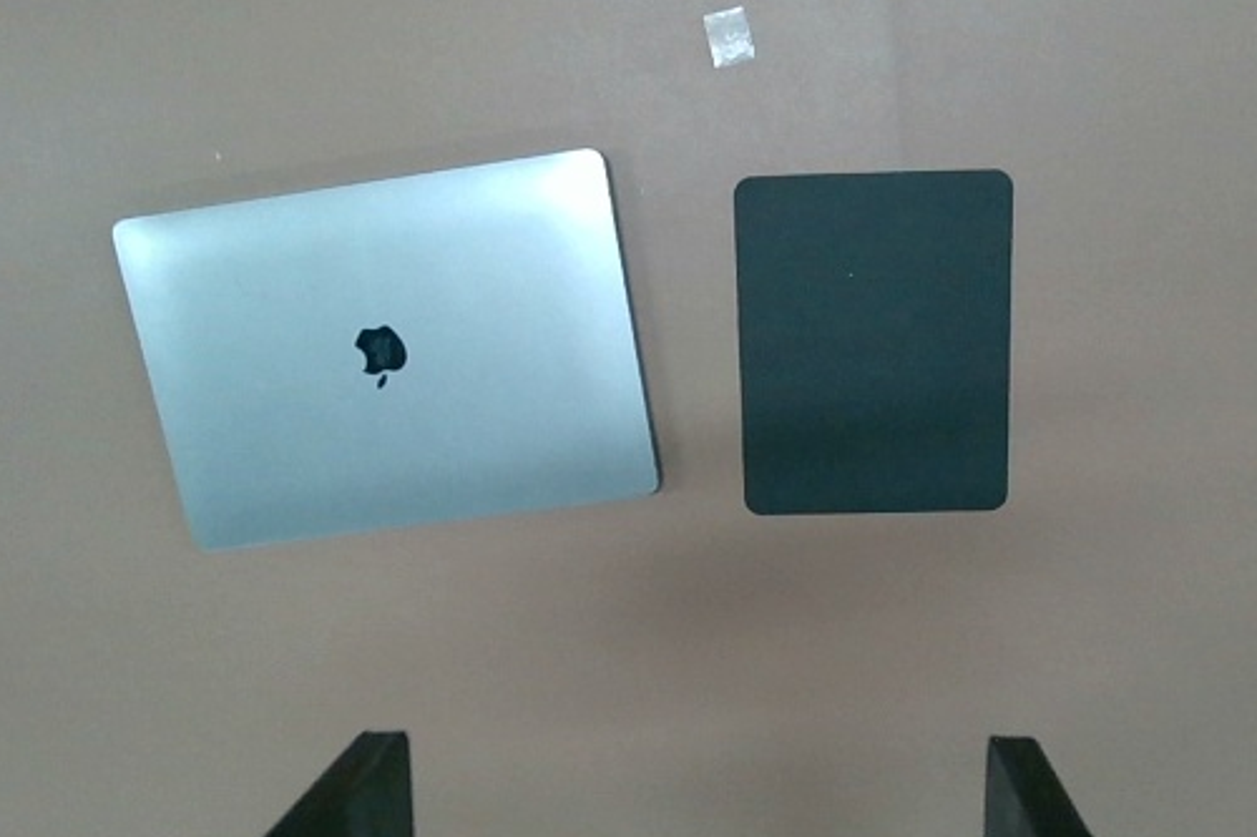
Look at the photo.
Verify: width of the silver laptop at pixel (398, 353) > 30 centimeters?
no
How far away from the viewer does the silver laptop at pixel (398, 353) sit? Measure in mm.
588
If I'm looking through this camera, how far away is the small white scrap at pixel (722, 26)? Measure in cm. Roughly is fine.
55
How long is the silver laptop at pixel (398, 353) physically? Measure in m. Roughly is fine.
0.30
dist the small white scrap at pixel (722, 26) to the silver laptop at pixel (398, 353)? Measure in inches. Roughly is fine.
11
